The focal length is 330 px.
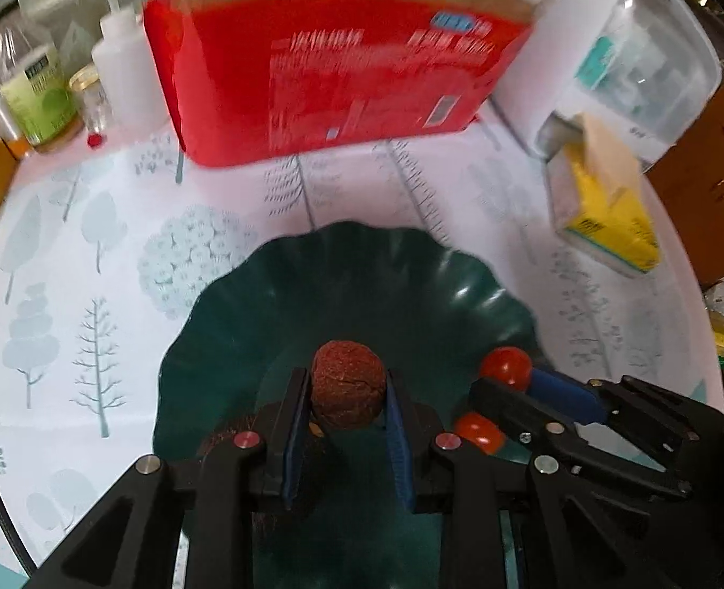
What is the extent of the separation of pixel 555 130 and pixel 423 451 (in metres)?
0.344

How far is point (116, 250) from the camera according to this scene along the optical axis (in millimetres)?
191

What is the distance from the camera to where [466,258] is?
20.7 cm

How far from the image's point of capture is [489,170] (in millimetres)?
288

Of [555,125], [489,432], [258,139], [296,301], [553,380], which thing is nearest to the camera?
[553,380]

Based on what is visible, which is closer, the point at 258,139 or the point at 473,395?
the point at 473,395

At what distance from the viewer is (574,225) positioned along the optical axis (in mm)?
250

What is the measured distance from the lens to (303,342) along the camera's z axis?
0.188m

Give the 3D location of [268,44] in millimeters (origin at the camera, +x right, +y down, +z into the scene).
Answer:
(-48, -135, 134)

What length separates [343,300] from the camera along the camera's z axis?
200 millimetres

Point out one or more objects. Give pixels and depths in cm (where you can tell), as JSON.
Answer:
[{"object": "red tomato", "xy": [505, 365], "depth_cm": 14.2}, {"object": "rough brown round fruit", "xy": [347, 387], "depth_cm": 10.2}, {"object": "yellow tissue pack", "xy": [604, 201], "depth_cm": 23.2}, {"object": "clear container", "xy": [659, 56]}, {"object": "dark green scalloped plate", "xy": [343, 276], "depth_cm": 20.1}]

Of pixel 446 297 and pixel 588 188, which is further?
pixel 588 188

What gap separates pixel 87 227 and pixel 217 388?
0.179 m

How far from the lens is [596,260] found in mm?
276

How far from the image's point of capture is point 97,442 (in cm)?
14.1

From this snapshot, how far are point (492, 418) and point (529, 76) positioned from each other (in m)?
0.323

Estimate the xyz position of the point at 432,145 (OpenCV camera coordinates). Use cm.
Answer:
(6.9, -14.2, 28.6)

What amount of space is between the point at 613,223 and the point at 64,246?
47.4cm
